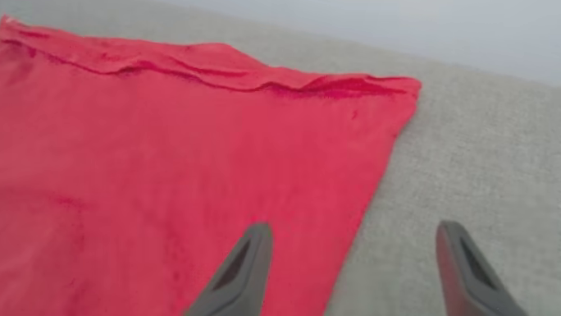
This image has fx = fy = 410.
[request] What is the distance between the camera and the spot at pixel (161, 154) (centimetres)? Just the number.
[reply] 29.2
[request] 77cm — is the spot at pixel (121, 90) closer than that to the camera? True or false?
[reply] True.
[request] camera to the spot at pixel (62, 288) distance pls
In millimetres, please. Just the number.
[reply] 230
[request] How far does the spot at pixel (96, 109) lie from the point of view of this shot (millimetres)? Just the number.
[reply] 331
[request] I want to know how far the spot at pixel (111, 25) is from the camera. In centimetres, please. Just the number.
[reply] 43.4
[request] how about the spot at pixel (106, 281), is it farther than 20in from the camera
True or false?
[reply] False.
